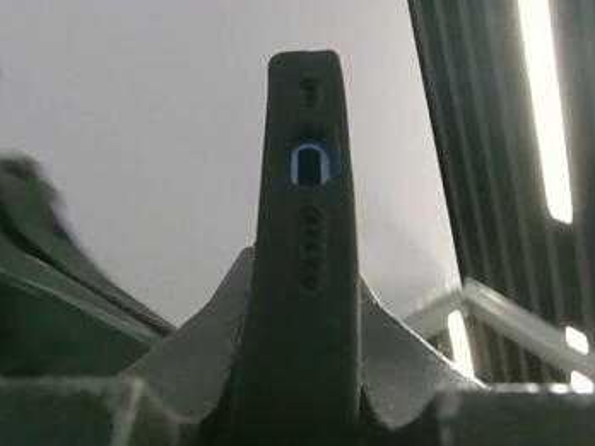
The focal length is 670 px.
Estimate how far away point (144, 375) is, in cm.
8.0
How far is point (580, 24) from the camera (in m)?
2.094
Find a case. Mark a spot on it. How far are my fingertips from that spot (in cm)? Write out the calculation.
Where the fingertips would meet: pixel (296, 262), depth ~ 14.9 cm
Case: pixel (308, 195), depth ~ 8.8 cm
Ahead = object depth - fingertip depth = 8.8 - 14.9 = -6.1 cm
Right of the fingertips ~ 0.2 cm
Down from the fingertips ~ -1.6 cm
Straight-line distance = sqrt(ahead**2 + right**2 + down**2) = sqrt((-6.1)**2 + 0.2**2 + (-1.6)**2) = 6.3 cm
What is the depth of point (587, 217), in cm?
239.0
